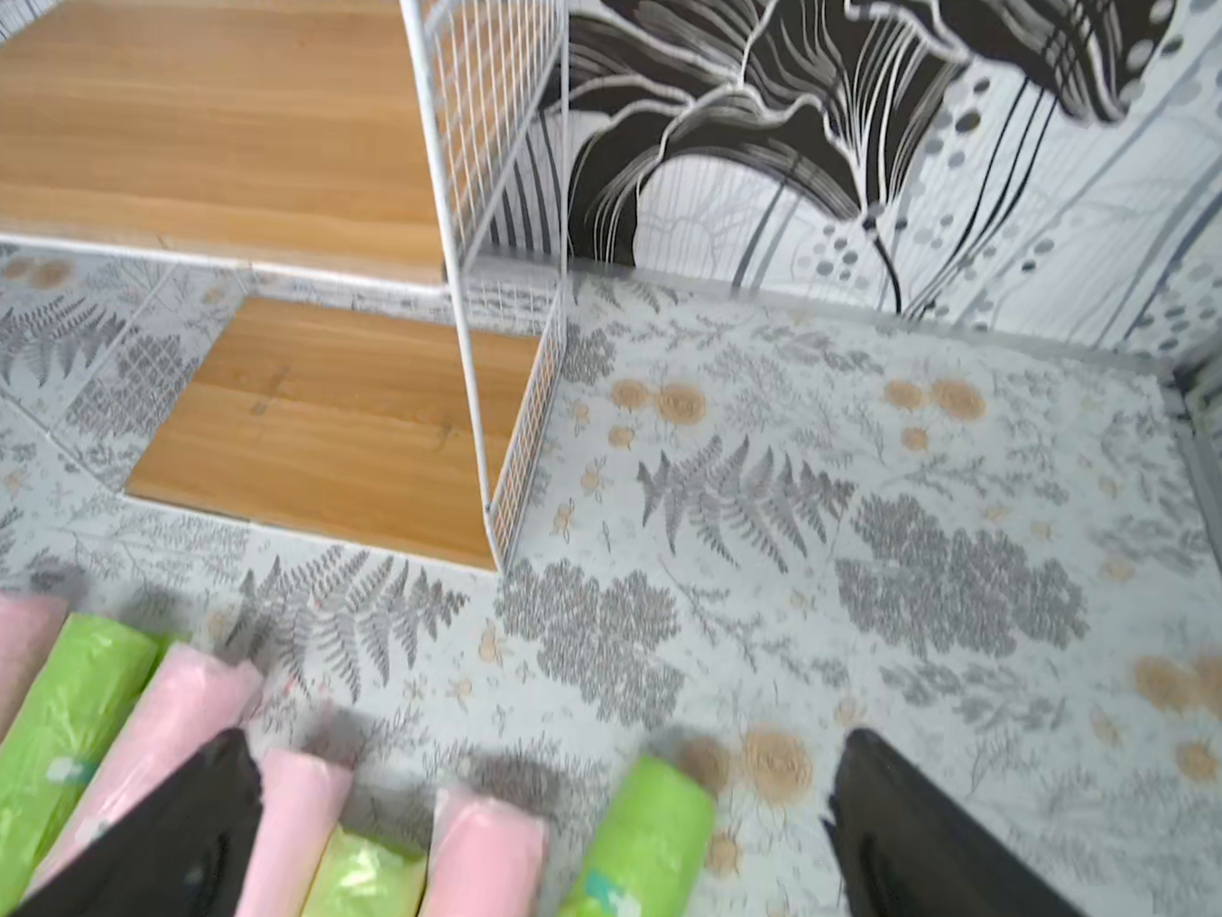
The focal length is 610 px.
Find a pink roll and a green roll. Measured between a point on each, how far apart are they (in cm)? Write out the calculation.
Pink roll: at (484, 868), depth ≈ 29.6 cm
Green roll: at (633, 850), depth ≈ 29.5 cm
Gap in the image plane ≈ 7.3 cm
Depth gap = 29.6 − 29.5 = 0.1 cm
Distance = √(gap in the image plane² + depth gap²) = √(7.3² + 0.1²) = 7.3 cm
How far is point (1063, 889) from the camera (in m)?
0.313
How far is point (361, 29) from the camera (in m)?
0.307
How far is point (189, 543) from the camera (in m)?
0.434
